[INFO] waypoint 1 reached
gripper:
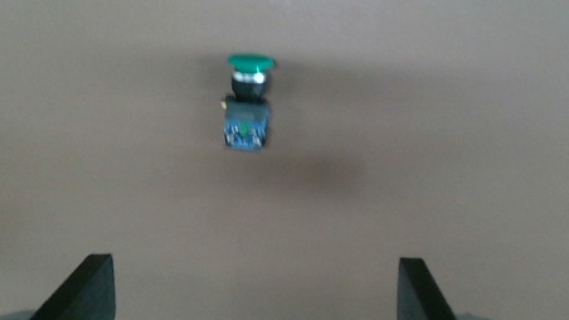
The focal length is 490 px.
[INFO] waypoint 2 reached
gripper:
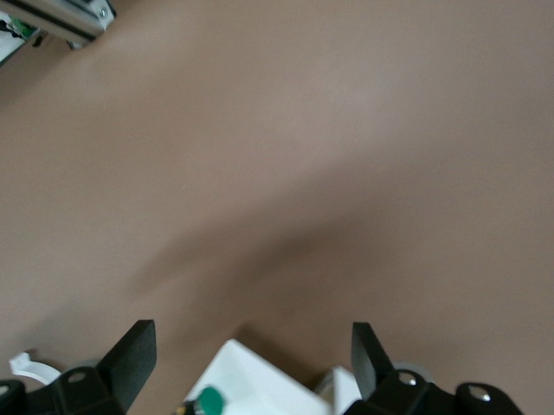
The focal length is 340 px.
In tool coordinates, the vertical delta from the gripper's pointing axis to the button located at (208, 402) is 20.5 cm down.
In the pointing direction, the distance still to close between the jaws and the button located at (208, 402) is 22.2 cm.
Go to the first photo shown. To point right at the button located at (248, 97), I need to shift 2.4 cm to the left and 2.7 cm up.
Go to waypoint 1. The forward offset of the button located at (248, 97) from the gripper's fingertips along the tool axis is 24.8 cm.
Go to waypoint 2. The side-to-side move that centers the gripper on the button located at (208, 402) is 7.4 cm to the left.
